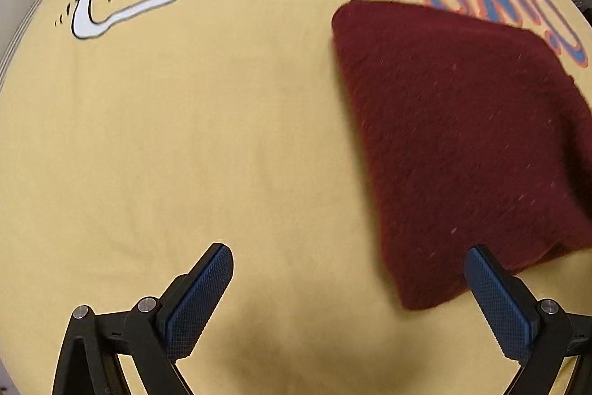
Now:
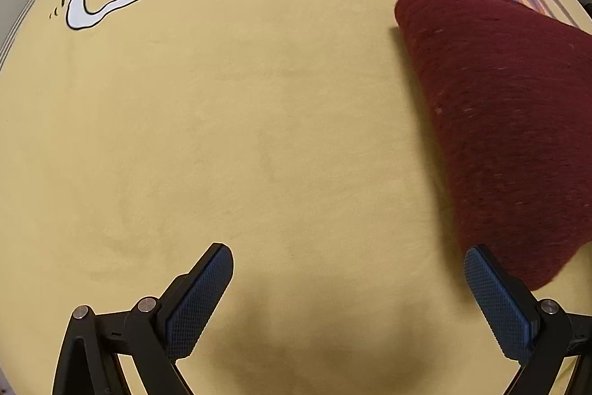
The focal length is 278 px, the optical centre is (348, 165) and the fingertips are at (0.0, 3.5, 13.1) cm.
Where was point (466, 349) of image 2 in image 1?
[460, 352]
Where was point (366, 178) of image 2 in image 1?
[355, 190]
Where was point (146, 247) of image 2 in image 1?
[149, 251]
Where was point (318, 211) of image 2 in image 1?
[311, 220]
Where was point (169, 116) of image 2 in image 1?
[172, 128]
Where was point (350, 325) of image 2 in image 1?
[344, 328]
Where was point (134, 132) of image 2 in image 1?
[139, 142]
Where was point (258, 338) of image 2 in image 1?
[256, 339]
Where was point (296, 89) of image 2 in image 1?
[289, 104]
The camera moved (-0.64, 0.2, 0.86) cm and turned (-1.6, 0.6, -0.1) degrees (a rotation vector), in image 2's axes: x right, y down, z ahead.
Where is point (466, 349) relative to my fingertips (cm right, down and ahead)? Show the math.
Match in image 1: (460, 352)
Lens distortion: too large to triangulate
Depth: about 15.2 cm
Right of the camera: about 8.4 cm
Down from the camera: about 13.0 cm
From the fingertips = (right, down, depth) - fingertips = (8.4, 13.0, 15.2) - (0.0, 3.5, 13.1) = (8.4, 9.5, 2.1) cm
Between the fingers? no
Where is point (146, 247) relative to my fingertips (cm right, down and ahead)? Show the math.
Match in image 1: (149, 251)
Lens distortion: too large to triangulate
Depth: about 14.6 cm
Right of the camera: about -13.7 cm
Down from the camera: about 5.6 cm
From the fingertips = (right, down, depth) - fingertips = (-13.7, 5.6, 14.6) - (0.0, 3.5, 13.1) = (-13.7, 2.1, 1.5) cm
Between the fingers? no
